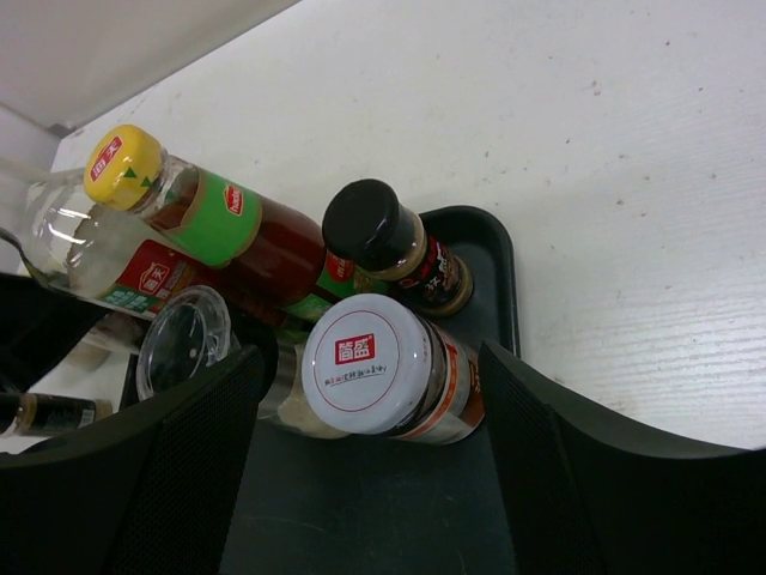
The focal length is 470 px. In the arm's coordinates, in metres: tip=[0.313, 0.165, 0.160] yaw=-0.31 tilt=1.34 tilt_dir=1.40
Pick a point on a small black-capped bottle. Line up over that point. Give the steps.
Small black-capped bottle: pixel (371, 230)
Where the gripper would land: (510, 417)
Gap right in the image ≈ -0.020 m
Gap up in the image ≈ 0.069 m
Image right, in the arm's axes = (cos(yaw), sin(yaw)) = (cos(-0.31), sin(-0.31)) = (0.952, -0.305)
Image up, in the arm's axes = (-sin(yaw), cos(yaw)) = (0.305, 0.952)
Move = gap right * image right + gap up * image up = -0.020 * (0.952, -0.305) + 0.069 * (0.305, 0.952) = (0.002, 0.072) m
Target = tip + move = (0.313, 0.165) + (0.002, 0.072) = (0.315, 0.237) m
Length of the move = sqrt(0.002^2 + 0.072^2) = 0.072 m
Already lined up (within 0.02 m)? 0.072 >= 0.02, so no
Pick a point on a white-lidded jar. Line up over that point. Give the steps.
White-lidded jar: pixel (384, 371)
Where the gripper would land: (510, 417)
Gap right in the image ≈ -0.021 m
Gap up in the image ≈ 0.007 m
Image right, in the arm's axes = (cos(yaw), sin(yaw)) = (cos(-0.31), sin(-0.31)) = (0.952, -0.305)
Image up, in the arm's axes = (-sin(yaw), cos(yaw)) = (0.305, 0.952)
Move = gap right * image right + gap up * image up = -0.021 * (0.952, -0.305) + 0.007 * (0.305, 0.952) = (-0.018, 0.013) m
Target = tip + move = (0.313, 0.165) + (-0.018, 0.013) = (0.295, 0.178) m
Length of the move = sqrt((-0.018)^2 + 0.013^2) = 0.022 m
Already lined up (within 0.02 m)? 0.022 >= 0.02, so no
